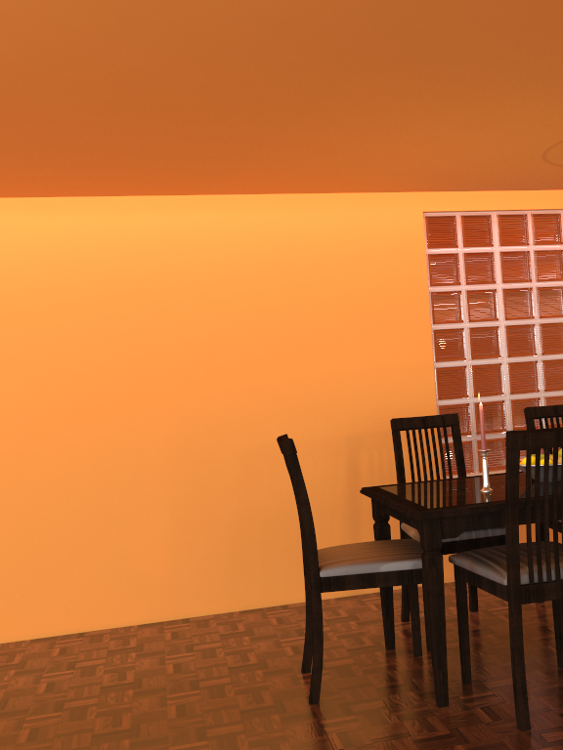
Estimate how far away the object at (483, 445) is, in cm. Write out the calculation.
Edge pixels: (480, 394), (483, 493)
Actual span: about 32.3 cm
Span in pixels = sqrt((483 - 480)^2 + (493 - 394)^2) = 99 px
Focal length: about 870 px
Depth = focal length * actual span / span in pixels = 870 * 32.3 / 99 = 283.8 cm
